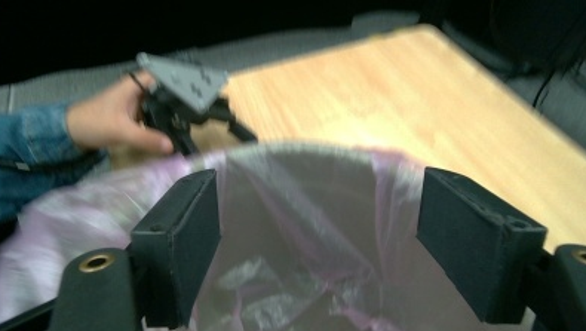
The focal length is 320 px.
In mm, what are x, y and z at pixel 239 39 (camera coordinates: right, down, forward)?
(-239, -566, 1445)

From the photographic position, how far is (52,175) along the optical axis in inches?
14.18

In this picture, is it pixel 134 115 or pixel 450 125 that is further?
pixel 450 125

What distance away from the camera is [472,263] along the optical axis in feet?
0.25

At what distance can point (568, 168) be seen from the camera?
0.42m

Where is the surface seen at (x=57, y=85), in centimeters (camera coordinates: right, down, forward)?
(-100.3, -34.1, 135.7)

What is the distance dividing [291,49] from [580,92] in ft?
4.43

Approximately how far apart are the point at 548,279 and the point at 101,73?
168.5cm

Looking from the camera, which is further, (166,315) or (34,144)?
(34,144)

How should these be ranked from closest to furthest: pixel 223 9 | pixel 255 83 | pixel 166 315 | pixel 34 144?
1. pixel 166 315
2. pixel 34 144
3. pixel 255 83
4. pixel 223 9

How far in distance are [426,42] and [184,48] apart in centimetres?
110.5

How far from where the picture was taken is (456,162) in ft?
1.41

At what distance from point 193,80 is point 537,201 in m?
0.43

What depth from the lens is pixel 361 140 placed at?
0.45 metres

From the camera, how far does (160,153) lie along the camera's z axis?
34.4 centimetres

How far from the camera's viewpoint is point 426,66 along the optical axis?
1.805 feet

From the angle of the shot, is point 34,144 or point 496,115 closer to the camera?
point 34,144

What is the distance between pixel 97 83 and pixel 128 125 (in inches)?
51.03

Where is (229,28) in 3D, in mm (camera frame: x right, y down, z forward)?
(-275, -590, 1390)

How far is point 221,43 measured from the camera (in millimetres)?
1432

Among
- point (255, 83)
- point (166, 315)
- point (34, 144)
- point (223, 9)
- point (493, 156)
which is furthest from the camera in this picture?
point (223, 9)

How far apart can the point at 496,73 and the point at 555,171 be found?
4.578 feet

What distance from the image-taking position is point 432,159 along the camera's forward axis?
1.414 feet
